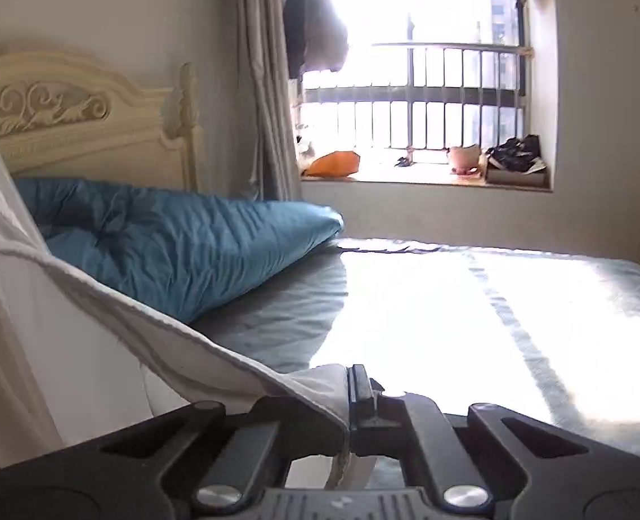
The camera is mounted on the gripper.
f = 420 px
**Question:** how far away is point (155, 70) from the camera in this shot
**Answer:** ~137.4 centimeters

**Question:** So how far away from us is the quilt seen at (177, 242) in this picture?
**Answer:** ~92.8 centimeters

**Question:** Estimate how far from the lens point (626, 366) is.
**Answer:** ~73.3 centimeters

**Question:** How much distance lies between the headboard seen at (70, 119) and the quilt seen at (177, 242), point to point?
**Answer:** ~61.0 centimeters

**Question:** Estimate the camera's range to the headboard seen at (70, 119).
**Answer:** ~106.8 centimeters

**Question:** depth from camera for point (614, 322)
**Answer:** ~91.5 centimeters

**Question:** I'm trying to tell which is farther from the camera, point (68, 109) or point (257, 174).
**Answer:** point (257, 174)

**Question:** Find the depth of point (486, 237).
**Answer:** ~193.9 centimeters

